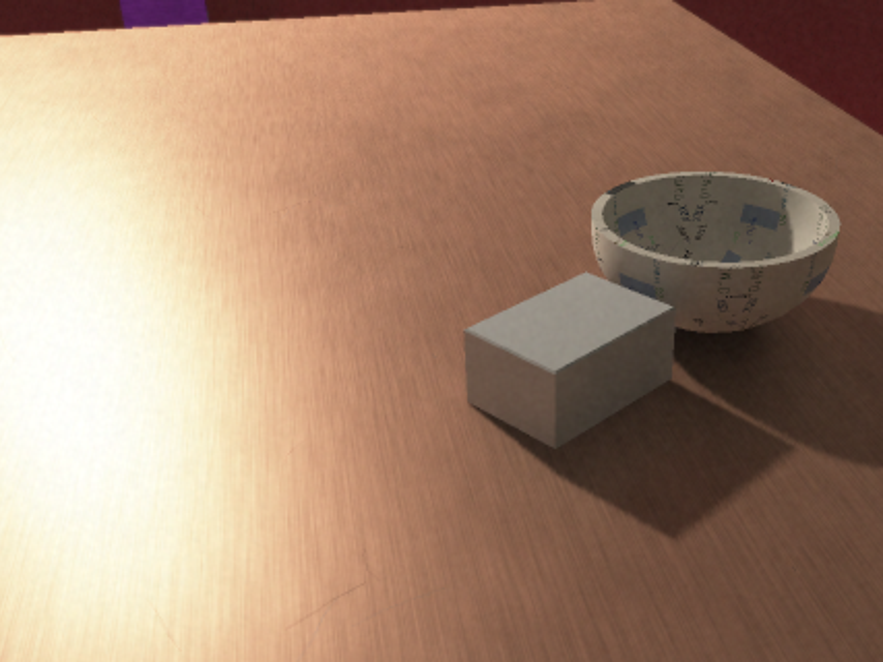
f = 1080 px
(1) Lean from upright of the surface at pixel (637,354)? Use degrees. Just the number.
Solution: 0
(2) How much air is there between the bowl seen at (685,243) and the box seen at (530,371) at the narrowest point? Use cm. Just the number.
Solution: 0.5
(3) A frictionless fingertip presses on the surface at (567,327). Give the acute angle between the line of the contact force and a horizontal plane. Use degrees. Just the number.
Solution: 90
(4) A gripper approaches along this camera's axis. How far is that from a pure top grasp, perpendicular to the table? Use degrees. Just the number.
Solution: 62
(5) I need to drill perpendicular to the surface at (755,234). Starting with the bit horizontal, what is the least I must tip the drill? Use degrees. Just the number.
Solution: 31
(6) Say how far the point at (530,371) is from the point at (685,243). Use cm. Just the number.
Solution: 14.8
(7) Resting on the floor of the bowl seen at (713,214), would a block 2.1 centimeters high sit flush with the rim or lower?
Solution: yes
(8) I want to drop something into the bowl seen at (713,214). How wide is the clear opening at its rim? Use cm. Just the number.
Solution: 9.1
